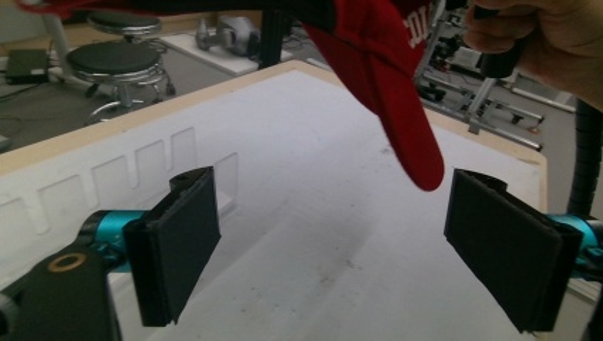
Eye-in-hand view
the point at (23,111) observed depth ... 168.5 centimetres
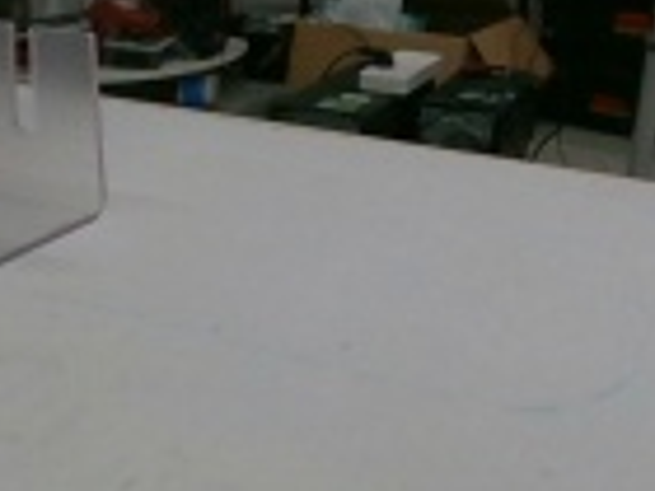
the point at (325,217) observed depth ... 39.6 centimetres
